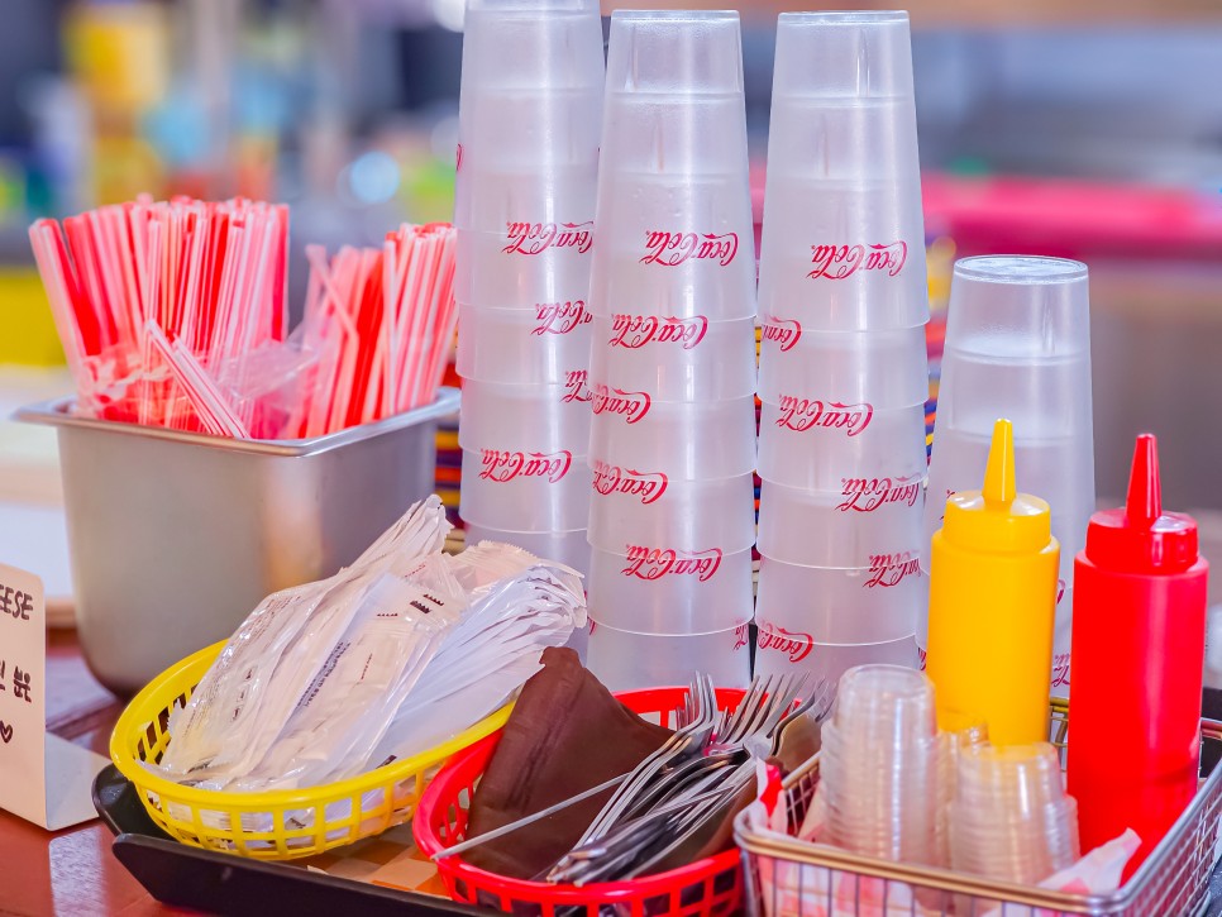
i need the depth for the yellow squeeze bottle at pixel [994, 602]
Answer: 96.8cm.
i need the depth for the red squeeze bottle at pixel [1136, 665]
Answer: 95.3cm.
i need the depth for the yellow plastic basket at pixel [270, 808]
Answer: 100.6cm.
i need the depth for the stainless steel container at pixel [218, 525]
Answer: 121.1cm.
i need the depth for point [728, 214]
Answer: 112.6cm.
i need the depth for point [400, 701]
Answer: 104.0cm.
